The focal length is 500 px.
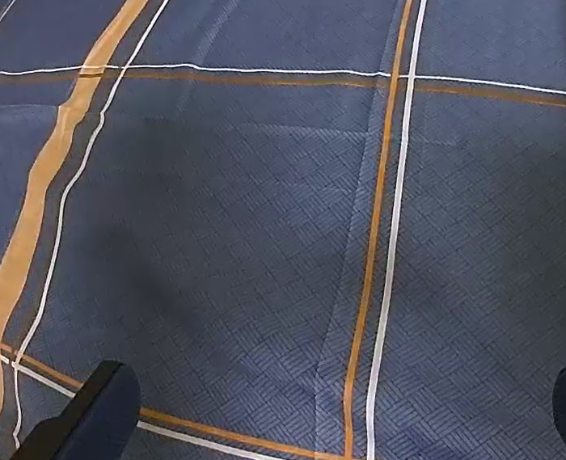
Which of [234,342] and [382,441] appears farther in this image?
[234,342]

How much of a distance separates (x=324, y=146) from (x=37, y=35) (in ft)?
1.028

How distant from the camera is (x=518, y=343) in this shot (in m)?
0.194

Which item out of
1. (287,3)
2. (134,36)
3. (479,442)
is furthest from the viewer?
(134,36)

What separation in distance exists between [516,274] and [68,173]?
27.2 cm

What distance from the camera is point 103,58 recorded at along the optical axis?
1.131 ft

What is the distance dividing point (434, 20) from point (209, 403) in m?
0.254

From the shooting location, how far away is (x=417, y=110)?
0.256m

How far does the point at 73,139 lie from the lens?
1.041ft

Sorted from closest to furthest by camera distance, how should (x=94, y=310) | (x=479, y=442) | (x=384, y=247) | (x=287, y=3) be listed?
(x=479, y=442)
(x=384, y=247)
(x=94, y=310)
(x=287, y=3)

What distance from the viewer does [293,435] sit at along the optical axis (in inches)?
8.05

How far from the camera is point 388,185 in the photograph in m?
0.242

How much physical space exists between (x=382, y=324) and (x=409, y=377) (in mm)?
27

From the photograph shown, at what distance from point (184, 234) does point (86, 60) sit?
0.628 ft

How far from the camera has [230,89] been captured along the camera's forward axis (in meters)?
0.296

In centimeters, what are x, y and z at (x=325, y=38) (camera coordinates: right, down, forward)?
(2.5, -12.0, 29.4)

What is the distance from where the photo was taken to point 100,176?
0.295 meters

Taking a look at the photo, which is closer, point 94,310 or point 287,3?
point 94,310

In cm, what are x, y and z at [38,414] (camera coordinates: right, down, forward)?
(-14.1, 10.3, 24.3)

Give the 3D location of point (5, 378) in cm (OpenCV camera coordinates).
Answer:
(-17.1, 8.9, 25.8)

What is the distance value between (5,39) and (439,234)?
1.455ft

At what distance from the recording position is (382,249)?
0.752ft

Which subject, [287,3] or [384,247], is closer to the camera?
[384,247]
